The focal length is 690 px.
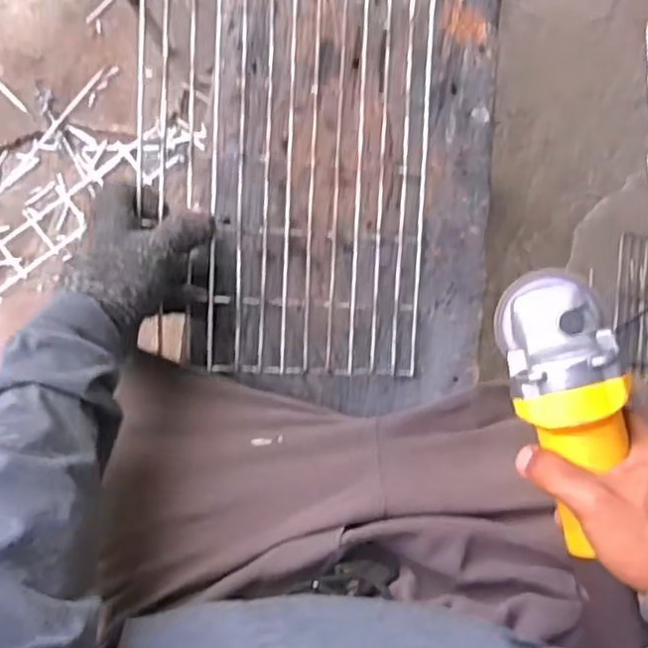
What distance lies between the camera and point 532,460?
43.1cm

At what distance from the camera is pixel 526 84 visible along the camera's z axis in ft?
3.393

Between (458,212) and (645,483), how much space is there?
28.7 cm

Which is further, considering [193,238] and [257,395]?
[257,395]

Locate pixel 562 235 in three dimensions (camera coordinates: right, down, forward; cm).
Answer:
(35.5, -13.1, 99.3)

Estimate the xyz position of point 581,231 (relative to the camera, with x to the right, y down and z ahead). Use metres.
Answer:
(0.383, -0.137, 0.992)

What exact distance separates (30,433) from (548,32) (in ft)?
3.150

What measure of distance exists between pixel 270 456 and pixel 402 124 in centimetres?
28.1

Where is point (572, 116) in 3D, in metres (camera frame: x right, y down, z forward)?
(0.380, -0.315, 1.020)

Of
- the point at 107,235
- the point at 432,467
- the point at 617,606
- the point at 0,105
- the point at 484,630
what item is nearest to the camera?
the point at 484,630

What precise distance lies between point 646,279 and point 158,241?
2.476 feet

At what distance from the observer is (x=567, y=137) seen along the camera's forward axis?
101.7cm

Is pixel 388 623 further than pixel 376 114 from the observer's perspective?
No

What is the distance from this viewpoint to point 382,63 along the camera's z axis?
1.854 ft

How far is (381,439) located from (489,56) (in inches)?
13.95

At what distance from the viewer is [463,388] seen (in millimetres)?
571

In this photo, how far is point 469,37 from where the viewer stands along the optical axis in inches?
24.12

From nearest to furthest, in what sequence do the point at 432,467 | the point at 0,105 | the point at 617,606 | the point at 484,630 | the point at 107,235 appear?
1. the point at 484,630
2. the point at 617,606
3. the point at 107,235
4. the point at 432,467
5. the point at 0,105

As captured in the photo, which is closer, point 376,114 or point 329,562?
point 329,562

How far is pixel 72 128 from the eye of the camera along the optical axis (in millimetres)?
1060

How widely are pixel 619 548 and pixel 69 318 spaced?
0.356 meters

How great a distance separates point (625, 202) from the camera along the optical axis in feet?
3.230

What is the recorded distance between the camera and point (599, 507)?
39.0 centimetres
